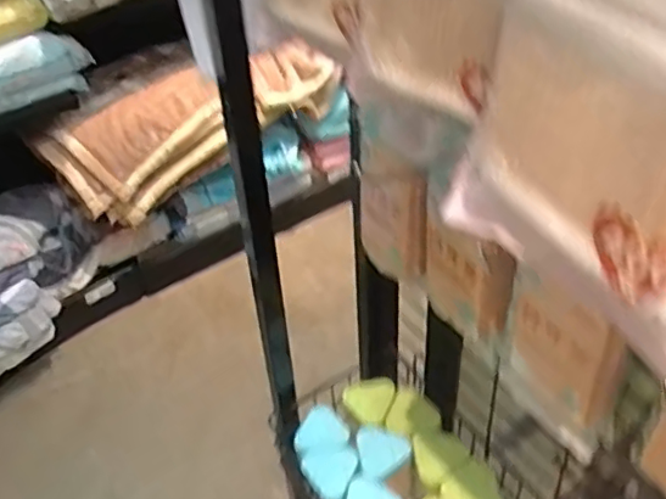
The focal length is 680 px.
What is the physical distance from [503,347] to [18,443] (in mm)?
1523

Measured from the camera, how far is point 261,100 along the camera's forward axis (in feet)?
6.032

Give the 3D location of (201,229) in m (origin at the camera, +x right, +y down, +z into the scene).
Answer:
(-0.380, -0.058, 1.958)

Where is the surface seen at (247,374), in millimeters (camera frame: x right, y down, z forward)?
(-228, 334, 1813)

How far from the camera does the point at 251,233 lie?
55.0cm

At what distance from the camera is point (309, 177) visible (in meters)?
2.043

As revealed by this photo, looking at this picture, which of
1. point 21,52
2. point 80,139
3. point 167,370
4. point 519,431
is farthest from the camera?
point 167,370

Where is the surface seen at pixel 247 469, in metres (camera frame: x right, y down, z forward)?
(-0.201, 0.519, 1.598)

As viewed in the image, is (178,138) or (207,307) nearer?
(178,138)

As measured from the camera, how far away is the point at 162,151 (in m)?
1.686

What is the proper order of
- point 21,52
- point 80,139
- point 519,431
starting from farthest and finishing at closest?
point 80,139
point 21,52
point 519,431

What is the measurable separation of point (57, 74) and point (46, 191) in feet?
1.307

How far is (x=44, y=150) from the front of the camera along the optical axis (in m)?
1.623

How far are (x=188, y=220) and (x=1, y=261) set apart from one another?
0.519 meters

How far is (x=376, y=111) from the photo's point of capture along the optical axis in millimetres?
496

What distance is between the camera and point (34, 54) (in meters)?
1.470

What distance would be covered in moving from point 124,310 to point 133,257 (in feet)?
0.534

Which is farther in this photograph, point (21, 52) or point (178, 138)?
point (178, 138)

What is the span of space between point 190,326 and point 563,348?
1615mm

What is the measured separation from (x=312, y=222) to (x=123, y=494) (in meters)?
0.962

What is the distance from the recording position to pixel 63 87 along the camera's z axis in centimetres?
155.5

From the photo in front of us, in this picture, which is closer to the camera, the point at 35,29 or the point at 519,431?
the point at 519,431

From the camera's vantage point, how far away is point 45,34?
1.480m
